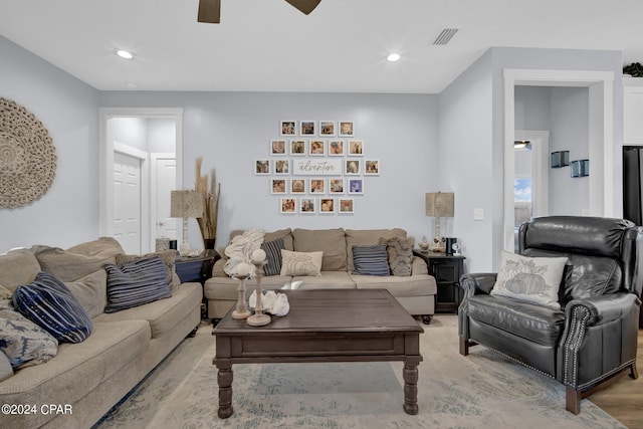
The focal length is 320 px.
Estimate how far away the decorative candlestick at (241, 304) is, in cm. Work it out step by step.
Edge pixels: (242, 261), (241, 319)
Actual size ≈ 36.9 cm
Size in pixels = √((242 - 241)² + (319 - 261)²) = 58 px
Distance from the camera = focal length · actual size / size in pixels = 320 · 36.9 / 58 = 203.6 cm
